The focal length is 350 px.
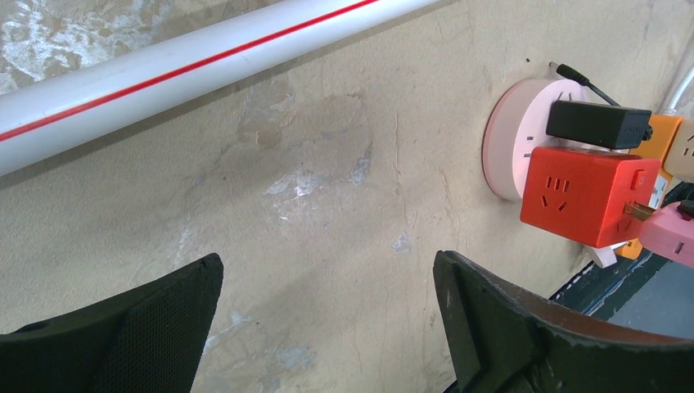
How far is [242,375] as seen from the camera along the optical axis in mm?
225

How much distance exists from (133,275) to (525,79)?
0.991 ft

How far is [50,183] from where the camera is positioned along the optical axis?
153 mm

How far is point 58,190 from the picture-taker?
0.507ft

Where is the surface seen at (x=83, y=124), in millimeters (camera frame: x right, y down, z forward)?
(-102, -28, 132)

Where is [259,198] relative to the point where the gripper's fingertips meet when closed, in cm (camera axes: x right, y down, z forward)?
(-4.5, -2.5, 5.3)

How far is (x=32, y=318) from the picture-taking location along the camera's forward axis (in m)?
0.16

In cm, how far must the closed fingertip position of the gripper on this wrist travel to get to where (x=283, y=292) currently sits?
9.1

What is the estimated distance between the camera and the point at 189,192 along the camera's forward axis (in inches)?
7.15

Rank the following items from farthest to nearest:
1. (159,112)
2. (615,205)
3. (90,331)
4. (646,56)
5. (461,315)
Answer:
(646,56)
(615,205)
(159,112)
(461,315)
(90,331)

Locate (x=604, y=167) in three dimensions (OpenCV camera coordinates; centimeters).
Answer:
(16.1, -2.0, 22.2)

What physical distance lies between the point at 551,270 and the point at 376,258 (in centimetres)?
23.5

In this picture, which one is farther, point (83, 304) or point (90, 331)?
point (83, 304)

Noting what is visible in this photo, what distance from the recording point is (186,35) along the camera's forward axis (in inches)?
5.77

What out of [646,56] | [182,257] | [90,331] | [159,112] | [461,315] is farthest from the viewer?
[646,56]

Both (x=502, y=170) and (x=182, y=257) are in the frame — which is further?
(x=502, y=170)

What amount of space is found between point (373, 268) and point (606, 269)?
35.2 centimetres

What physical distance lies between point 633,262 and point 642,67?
0.25 metres

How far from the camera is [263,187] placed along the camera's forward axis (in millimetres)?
200

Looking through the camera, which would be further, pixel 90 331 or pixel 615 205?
pixel 615 205

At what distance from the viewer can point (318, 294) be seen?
0.780 feet

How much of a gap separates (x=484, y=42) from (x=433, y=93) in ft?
0.19

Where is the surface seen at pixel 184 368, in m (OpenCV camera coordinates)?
(-0.054, 0.055, 0.112)

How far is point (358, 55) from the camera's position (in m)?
0.21

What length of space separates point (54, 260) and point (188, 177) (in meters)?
0.07

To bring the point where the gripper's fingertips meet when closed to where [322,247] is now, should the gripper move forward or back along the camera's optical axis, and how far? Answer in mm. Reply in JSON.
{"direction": "forward", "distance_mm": 81}

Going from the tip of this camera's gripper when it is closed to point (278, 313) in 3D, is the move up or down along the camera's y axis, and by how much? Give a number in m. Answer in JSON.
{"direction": "down", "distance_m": 0.049}
